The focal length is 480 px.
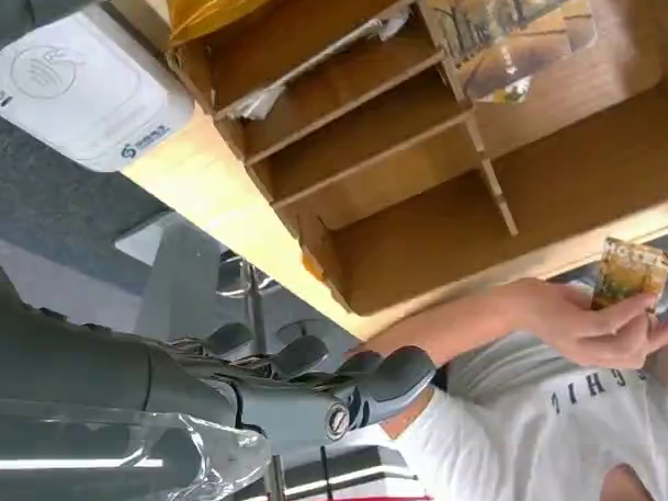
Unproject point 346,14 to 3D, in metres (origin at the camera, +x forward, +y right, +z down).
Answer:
(0.213, 0.005, -0.106)

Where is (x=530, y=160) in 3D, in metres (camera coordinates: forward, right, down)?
(0.289, 0.114, -0.053)

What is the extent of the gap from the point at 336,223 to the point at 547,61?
151 millimetres

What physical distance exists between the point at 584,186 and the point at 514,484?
1.822 feet

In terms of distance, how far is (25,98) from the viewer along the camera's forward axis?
253mm

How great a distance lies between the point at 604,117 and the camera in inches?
11.10

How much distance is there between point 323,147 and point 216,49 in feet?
0.251

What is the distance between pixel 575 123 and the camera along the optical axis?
0.288m

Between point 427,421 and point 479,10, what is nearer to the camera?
point 479,10

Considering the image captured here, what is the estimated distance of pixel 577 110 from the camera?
0.283m

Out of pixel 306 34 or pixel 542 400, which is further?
pixel 542 400

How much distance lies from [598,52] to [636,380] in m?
0.712

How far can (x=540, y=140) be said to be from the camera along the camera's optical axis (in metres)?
0.292

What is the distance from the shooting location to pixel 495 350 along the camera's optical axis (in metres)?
0.832

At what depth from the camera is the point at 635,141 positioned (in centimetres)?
26.7

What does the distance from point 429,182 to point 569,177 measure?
7.7 centimetres

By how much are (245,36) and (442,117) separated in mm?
108

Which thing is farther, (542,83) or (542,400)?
(542,400)

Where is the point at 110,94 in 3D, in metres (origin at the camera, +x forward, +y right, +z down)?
(0.263, -0.130, -0.091)

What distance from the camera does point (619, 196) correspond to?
0.256m

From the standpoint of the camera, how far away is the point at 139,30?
261mm
